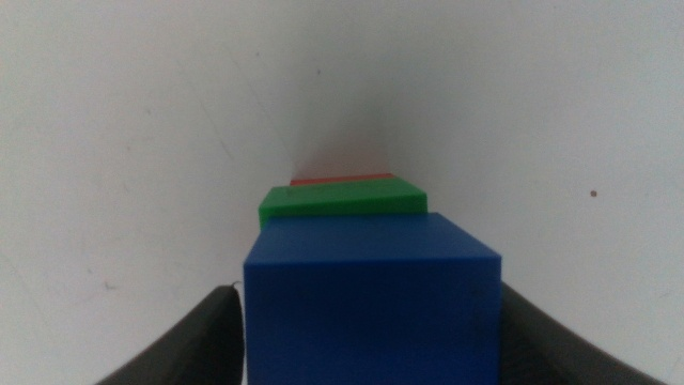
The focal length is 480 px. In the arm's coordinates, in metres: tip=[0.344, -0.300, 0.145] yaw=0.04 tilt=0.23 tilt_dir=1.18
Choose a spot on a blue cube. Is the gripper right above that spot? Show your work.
Blue cube: at (374, 287)
Spot straight below the gripper: (357, 318)
Offset right in the picture ≈ 0.002 m
Offset up in the picture ≈ 0.015 m
Picture right, in the arm's axes = (cos(yaw), sin(yaw)) = (cos(0.04), sin(0.04)) = (0.999, 0.040)
Picture up, in the arm's axes = (-sin(yaw), cos(yaw)) = (-0.040, 0.999)
Move = offset right × picture right + offset up × picture up = 0.002 × (0.999, 0.040) + 0.015 × (-0.040, 0.999) = (0.001, 0.015) m
Goal = tip + move = (0.344, -0.300) + (0.001, 0.015) = (0.345, -0.285) m
Length of the move = √(0.001² + 0.015²) = 0.015 m
Lined up (within 0.02 m)? 0.015 < 0.02, so yes
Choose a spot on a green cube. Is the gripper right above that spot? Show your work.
Green cube: at (388, 196)
Spot straight below the gripper: (357, 318)
Offset right in the picture ≈ 0.019 m
Offset up in the picture ≈ 0.021 m
Picture right, in the arm's axes = (cos(yaw), sin(yaw)) = (cos(0.04), sin(0.04)) = (0.999, 0.040)
Picture up, in the arm's axes = (-sin(yaw), cos(yaw)) = (-0.040, 0.999)
Move = offset right × picture right + offset up × picture up = 0.019 × (0.999, 0.040) + 0.021 × (-0.040, 0.999) = (0.018, 0.022) m
Goal = tip + move = (0.344, -0.300) + (0.018, 0.022) = (0.362, -0.278) m
Length of the move = √(0.018² + 0.022²) = 0.028 m
Lined up (within 0.02 m)? 0.028 ≥ 0.02, so no
